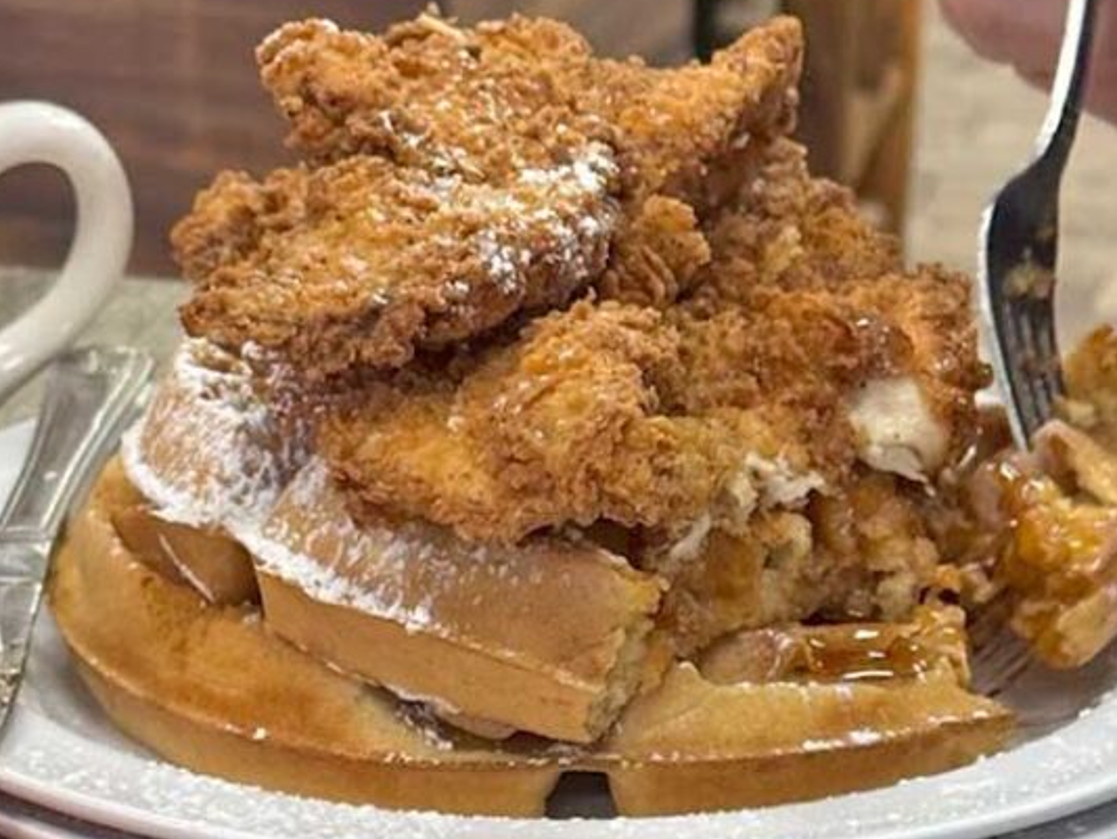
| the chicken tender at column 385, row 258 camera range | 65 centimetres |
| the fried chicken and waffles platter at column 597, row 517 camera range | 64 centimetres |
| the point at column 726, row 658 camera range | 67 centimetres |
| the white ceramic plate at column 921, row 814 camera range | 63 centimetres |
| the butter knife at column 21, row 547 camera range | 73 centimetres |
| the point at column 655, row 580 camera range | 64 centimetres |
